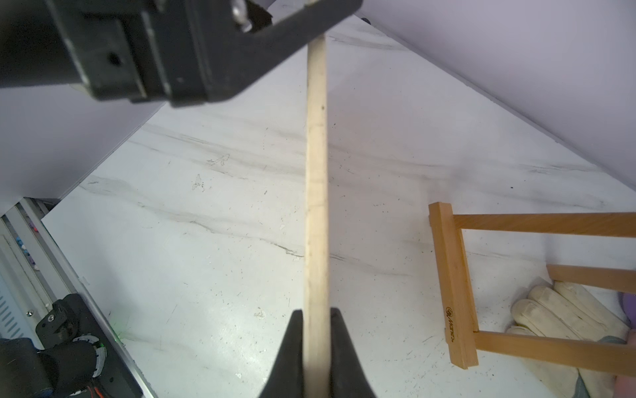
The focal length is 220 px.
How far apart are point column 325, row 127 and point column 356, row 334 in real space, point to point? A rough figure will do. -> approximately 332mm
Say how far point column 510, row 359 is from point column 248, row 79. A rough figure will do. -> approximately 459mm
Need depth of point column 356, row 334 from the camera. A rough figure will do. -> approximately 330mm
